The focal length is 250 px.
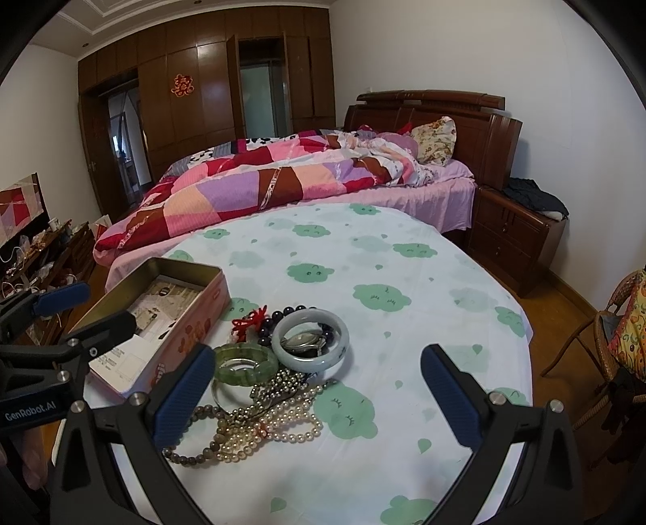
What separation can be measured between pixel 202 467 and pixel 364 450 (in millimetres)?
132

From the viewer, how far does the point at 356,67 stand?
86.62 inches

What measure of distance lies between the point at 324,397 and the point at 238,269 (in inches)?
9.49

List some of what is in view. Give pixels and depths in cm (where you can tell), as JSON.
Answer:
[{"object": "wicker chair", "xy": [601, 342]}, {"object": "red tassel", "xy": [249, 318], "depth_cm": 26.8}, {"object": "wooden nightstand", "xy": [516, 234], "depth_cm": 97.3}, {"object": "green bangle", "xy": [245, 363]}, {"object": "bed", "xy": [282, 173], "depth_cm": 98.1}, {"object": "pale jade bangle", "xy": [309, 338]}]

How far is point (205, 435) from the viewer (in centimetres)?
16.5

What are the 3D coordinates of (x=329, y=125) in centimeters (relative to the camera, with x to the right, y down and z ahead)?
(20.0, -218.1, 311.7)

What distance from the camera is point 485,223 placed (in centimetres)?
116.4

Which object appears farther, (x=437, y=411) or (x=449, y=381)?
(x=437, y=411)

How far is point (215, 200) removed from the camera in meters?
0.863

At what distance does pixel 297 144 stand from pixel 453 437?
4.641ft

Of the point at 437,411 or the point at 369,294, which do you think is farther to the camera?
the point at 369,294

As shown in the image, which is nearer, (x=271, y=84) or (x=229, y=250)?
(x=229, y=250)

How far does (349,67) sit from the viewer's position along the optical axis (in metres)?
2.324

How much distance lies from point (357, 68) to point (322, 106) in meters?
0.843

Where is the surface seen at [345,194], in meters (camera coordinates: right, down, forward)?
(0.130, -0.351, 1.033)

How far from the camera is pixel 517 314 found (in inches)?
9.21

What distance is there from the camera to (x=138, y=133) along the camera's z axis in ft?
9.832

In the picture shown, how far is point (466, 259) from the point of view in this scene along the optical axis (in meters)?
0.334
